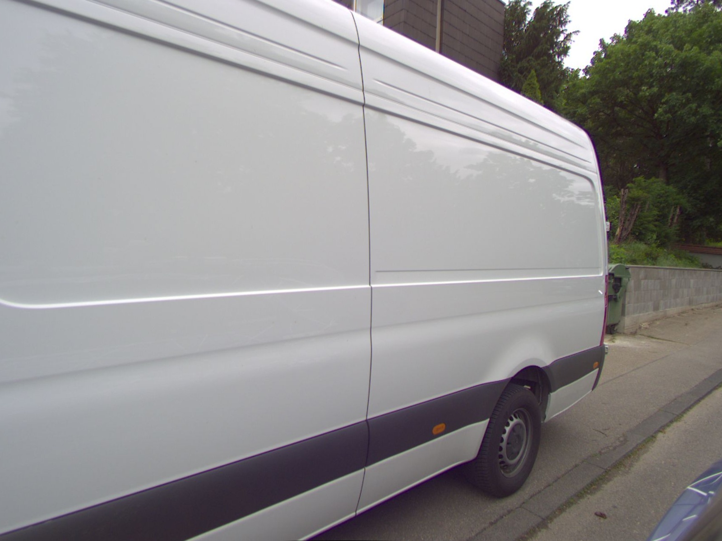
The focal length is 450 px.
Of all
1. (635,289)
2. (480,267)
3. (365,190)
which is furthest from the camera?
(635,289)

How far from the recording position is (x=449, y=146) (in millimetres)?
2418

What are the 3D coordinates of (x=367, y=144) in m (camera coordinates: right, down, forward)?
(0.03, -0.46, 1.70)

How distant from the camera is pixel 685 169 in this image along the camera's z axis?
24.3 meters

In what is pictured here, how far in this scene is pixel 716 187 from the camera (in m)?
23.0

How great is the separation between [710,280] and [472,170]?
16222mm

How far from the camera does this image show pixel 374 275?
6.64 feet

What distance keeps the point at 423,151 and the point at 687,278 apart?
549 inches

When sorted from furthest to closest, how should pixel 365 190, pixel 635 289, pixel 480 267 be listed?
pixel 635 289, pixel 480 267, pixel 365 190

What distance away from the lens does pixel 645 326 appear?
10.1 meters

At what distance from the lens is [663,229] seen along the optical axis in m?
19.9

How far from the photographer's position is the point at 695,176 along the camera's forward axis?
77.2ft

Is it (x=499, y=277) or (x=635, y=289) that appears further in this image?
(x=635, y=289)

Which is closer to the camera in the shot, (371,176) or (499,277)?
(371,176)

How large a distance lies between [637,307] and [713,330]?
4.85 feet

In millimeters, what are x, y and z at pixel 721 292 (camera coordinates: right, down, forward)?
(12445, 723, 16061)

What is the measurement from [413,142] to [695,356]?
766 cm

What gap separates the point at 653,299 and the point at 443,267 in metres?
10.7

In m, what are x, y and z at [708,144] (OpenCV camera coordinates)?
(16.80, -5.90, 22.36)

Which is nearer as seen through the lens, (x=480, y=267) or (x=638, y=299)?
(x=480, y=267)

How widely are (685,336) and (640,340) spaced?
5.28 ft

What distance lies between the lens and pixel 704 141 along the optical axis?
26073 mm

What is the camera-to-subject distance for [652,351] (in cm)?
762
